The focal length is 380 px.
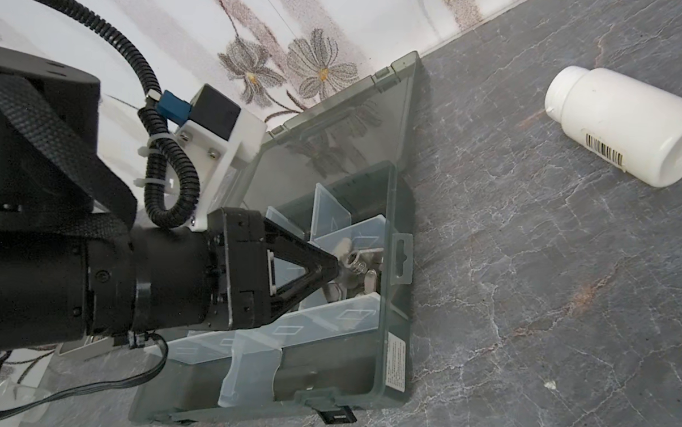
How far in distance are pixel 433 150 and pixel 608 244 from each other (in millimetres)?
196

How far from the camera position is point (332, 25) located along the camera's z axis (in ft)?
1.788

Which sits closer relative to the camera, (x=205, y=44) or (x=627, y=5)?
(x=627, y=5)

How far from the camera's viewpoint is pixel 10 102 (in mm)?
169

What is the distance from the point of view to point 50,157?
0.175 metres

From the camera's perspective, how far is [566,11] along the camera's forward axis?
0.375m

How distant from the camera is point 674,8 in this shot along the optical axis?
0.969 feet

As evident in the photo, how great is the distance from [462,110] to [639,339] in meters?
0.266

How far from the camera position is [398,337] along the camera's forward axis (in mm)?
277

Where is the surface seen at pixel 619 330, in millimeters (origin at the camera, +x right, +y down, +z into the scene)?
(170, 66, 204)

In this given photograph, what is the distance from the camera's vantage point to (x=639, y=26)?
30.8 cm

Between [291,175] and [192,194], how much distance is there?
1.026 feet

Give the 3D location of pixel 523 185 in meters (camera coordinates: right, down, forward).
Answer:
(0.152, -0.022, 0.302)

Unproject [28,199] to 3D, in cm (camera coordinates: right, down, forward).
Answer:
(-12.5, -0.4, 18.1)

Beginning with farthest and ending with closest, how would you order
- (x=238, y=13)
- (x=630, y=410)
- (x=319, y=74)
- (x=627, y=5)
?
(x=319, y=74) > (x=238, y=13) > (x=627, y=5) > (x=630, y=410)

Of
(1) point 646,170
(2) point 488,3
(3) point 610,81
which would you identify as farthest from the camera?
(2) point 488,3

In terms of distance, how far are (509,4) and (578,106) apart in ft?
0.906

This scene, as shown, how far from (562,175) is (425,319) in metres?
0.152

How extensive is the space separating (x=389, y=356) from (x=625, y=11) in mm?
352

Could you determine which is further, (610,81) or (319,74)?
(319,74)

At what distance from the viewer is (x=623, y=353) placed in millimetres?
197

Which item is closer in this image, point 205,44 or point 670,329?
point 670,329

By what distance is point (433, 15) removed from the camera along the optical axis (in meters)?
0.505
